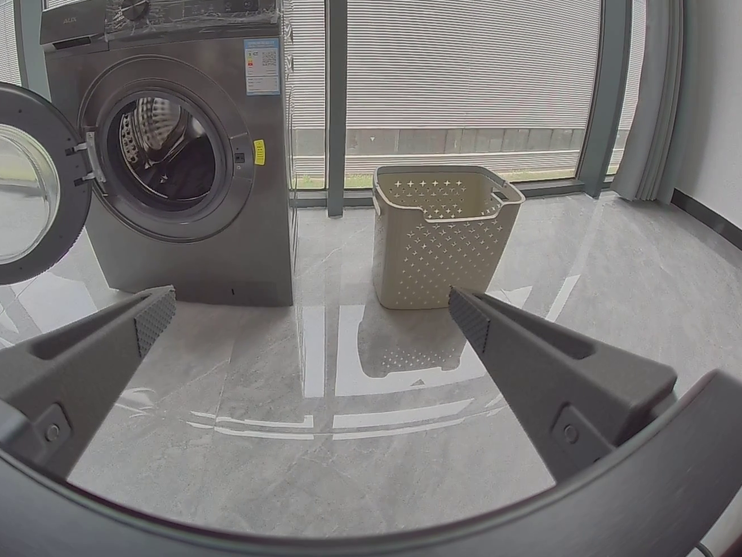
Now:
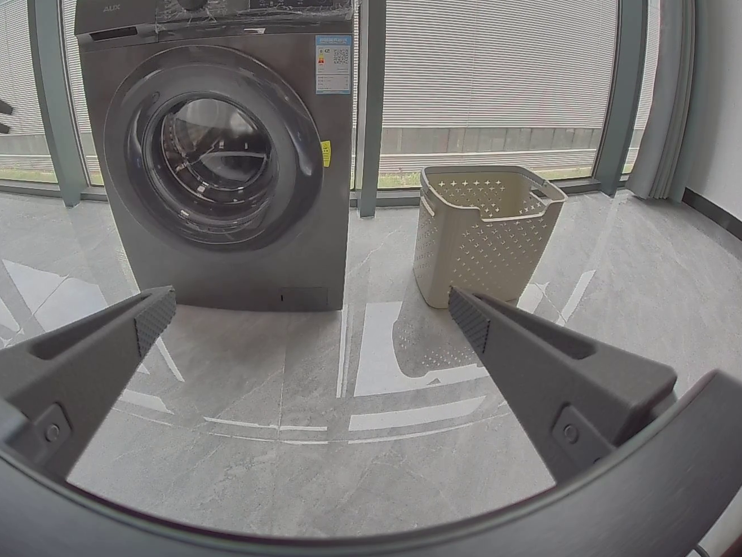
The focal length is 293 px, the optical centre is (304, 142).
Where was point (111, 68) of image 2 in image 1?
[71, 75]
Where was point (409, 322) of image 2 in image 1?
[364, 321]
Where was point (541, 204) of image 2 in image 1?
[499, 206]
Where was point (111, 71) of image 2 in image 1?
[71, 78]
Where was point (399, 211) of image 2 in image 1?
[367, 211]
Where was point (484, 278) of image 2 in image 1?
[436, 280]
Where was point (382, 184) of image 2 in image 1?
[352, 184]
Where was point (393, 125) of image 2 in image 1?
[361, 125]
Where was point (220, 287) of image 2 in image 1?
[176, 280]
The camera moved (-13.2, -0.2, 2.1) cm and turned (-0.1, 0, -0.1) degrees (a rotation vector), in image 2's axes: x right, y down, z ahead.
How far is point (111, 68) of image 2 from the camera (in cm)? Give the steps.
Same point in image 1: (71, 75)
Lens distortion: too large to triangulate
Depth ≈ 53.1 cm
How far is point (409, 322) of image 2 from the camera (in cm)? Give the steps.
Same point in image 1: (364, 321)
Lens distortion: too large to triangulate
Depth ≈ 68.7 cm
